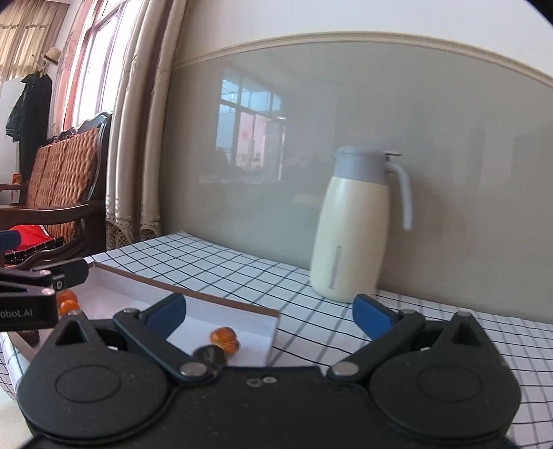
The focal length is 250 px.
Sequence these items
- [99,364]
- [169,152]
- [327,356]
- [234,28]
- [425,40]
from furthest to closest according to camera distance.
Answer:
[169,152] > [234,28] > [425,40] > [327,356] > [99,364]

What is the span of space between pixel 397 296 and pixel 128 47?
105.0 centimetres

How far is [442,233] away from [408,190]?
15.1cm

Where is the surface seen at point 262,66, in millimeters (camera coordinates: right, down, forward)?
(-22, -432, 561)

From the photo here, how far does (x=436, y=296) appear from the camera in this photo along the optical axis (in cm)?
45.9

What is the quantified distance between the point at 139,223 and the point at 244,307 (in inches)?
22.71

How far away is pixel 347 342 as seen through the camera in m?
0.33

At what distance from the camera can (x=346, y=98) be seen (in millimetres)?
484

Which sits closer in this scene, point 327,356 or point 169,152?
point 327,356

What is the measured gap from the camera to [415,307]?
43.2 centimetres

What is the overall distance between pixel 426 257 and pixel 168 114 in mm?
838

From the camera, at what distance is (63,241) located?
777 mm

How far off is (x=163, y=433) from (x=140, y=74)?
855 millimetres

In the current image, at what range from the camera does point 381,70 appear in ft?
1.42

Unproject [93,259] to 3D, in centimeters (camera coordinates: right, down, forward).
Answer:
(-39.6, 5.4, 47.7)

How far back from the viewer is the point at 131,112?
623 millimetres

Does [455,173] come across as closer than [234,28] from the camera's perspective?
Yes

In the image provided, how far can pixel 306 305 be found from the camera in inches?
16.89

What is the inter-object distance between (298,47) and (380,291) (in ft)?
1.96

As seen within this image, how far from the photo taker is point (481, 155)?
368 mm

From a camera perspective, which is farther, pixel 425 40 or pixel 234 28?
pixel 234 28

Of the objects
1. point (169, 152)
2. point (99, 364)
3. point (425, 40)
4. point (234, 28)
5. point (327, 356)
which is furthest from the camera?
point (169, 152)

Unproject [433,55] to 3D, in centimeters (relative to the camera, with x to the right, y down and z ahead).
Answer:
(34.9, -38.6, 36.6)
